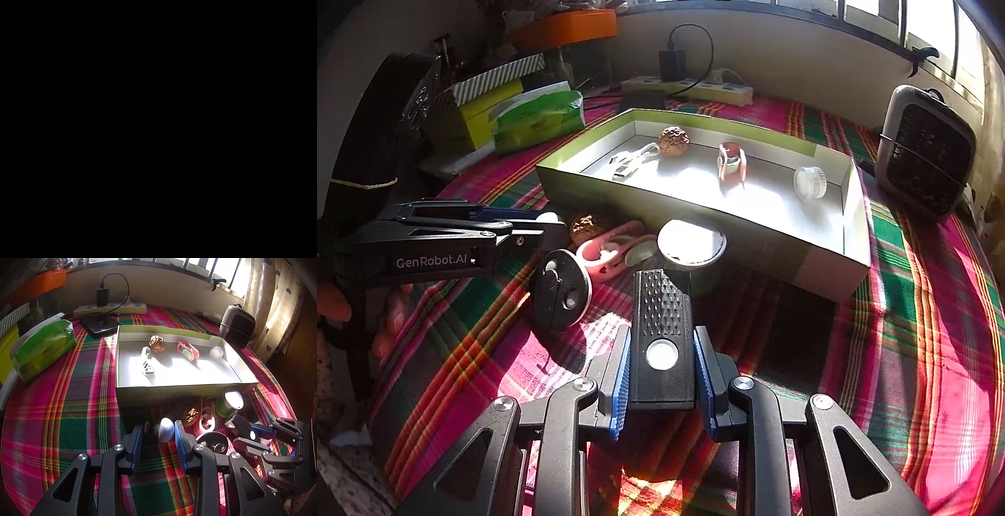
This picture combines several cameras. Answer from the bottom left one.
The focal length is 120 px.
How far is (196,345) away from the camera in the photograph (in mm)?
258

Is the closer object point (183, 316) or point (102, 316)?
point (102, 316)

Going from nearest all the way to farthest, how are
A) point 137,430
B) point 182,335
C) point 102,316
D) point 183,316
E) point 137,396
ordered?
point 137,430 → point 137,396 → point 182,335 → point 102,316 → point 183,316

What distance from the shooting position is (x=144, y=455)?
11.1 cm

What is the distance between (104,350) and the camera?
19.2 centimetres

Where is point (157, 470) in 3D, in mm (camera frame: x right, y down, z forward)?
(-1, 76, 104)

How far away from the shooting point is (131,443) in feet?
0.272

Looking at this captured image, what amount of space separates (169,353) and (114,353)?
9.8 cm

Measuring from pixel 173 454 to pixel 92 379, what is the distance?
0.462ft

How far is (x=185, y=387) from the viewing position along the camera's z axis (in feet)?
0.416

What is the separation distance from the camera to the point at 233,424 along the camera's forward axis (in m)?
0.125

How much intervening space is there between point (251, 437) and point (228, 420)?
4.4 centimetres

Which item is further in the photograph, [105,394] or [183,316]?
[183,316]

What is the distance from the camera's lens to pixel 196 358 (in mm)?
220

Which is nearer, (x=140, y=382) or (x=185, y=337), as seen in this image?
(x=140, y=382)

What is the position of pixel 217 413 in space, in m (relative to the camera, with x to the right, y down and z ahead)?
(0.085, 0.029, 0.157)

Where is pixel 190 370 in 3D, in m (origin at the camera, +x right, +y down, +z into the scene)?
(0.054, -0.039, 0.199)

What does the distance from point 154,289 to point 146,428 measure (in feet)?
1.784

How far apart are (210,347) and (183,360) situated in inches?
4.66

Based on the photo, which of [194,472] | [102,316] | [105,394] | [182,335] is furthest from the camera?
[102,316]

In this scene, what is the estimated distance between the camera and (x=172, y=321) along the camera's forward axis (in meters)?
0.347

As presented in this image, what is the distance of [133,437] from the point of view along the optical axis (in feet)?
0.298

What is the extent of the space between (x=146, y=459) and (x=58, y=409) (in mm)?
123
